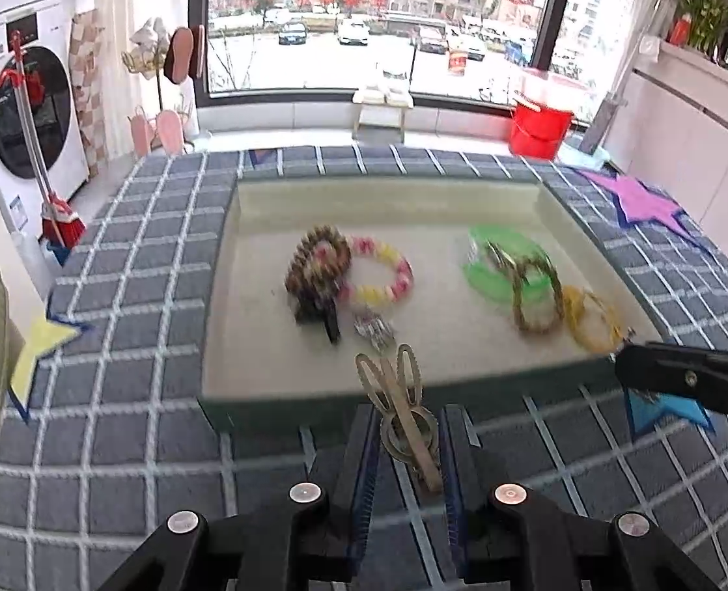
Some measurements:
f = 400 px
Which has the larger distance to the camera, the gold hair clip or the point at <675, 308>? (Use "NOT_FOUND" if it's out of view.)
Answer:
point at <675, 308>
Tell me how far into the scene the point at <557, 206> sits, measured from the camera. I need it in centimeters. Digits only.
Answer:
34.2
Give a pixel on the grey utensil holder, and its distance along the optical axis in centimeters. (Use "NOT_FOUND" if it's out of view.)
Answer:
NOT_FOUND
